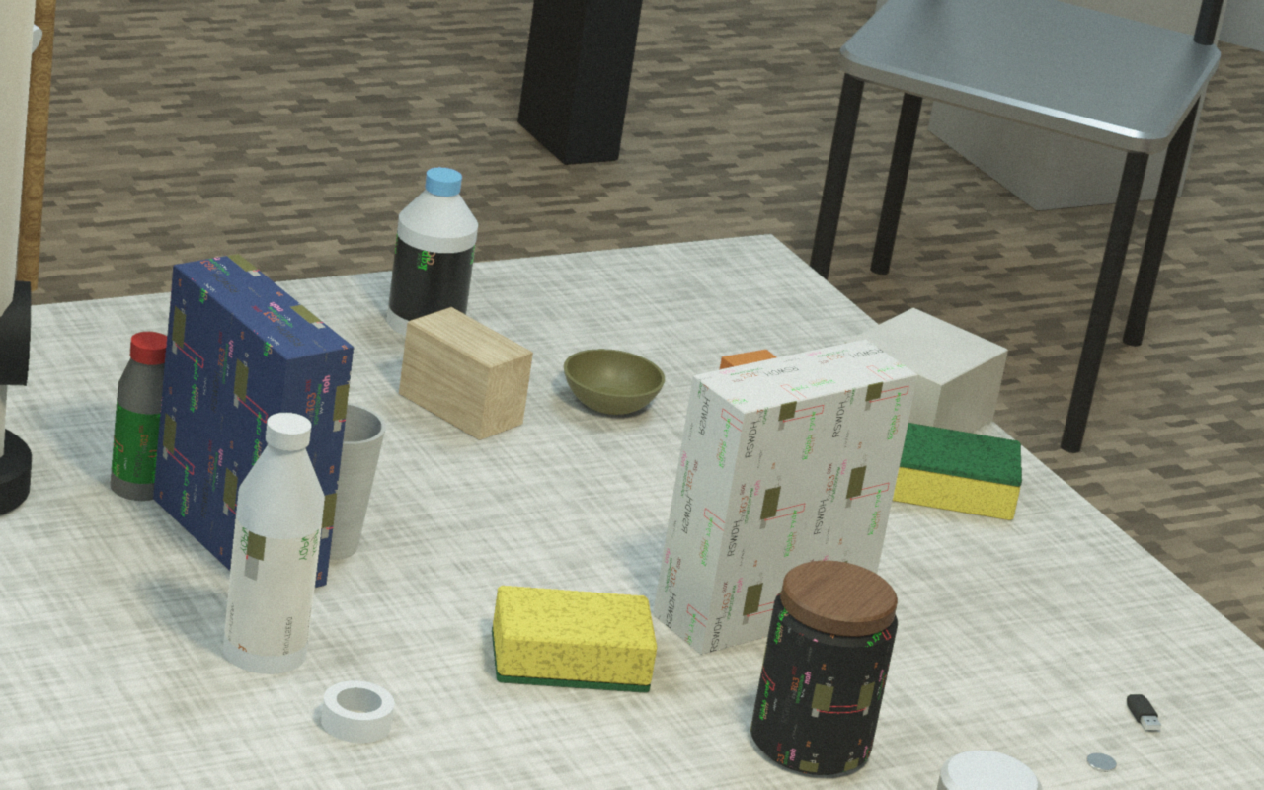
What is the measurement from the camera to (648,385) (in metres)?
2.738

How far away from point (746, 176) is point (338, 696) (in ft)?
9.188

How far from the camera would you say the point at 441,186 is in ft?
8.995

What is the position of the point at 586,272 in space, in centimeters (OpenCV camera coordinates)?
(-4.2, -11.2, 295.6)

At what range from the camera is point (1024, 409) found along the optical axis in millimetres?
4390

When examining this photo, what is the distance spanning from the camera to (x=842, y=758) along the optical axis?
2265 millimetres

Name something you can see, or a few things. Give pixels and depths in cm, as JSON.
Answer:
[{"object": "box", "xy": [778, 484], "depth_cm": 235.9}, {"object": "bottle", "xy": [275, 554], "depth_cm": 224.3}]

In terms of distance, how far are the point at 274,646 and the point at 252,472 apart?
12.8cm

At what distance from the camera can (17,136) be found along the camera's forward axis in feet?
7.451

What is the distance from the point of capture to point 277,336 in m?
2.312

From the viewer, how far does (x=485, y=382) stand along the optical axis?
8.584 feet

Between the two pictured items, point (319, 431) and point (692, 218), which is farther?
point (692, 218)

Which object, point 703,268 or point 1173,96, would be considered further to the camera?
point 1173,96

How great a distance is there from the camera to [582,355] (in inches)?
107.96

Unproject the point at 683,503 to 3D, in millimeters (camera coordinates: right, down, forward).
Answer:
(38, 79, 2379)

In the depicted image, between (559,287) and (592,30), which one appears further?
(592,30)

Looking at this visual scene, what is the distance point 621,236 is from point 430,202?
77.28 inches

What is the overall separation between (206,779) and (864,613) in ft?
1.504
